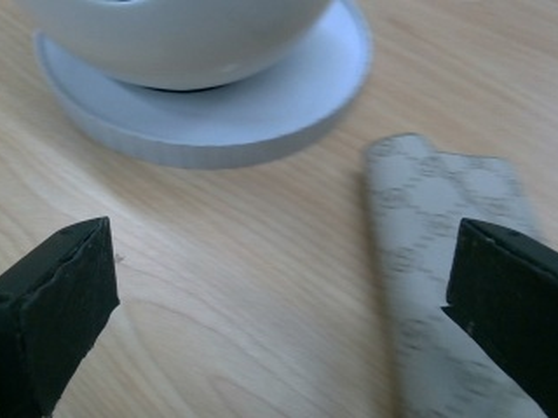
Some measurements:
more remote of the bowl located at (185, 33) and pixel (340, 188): pixel (340, 188)
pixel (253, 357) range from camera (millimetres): 125
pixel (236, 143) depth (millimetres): 153
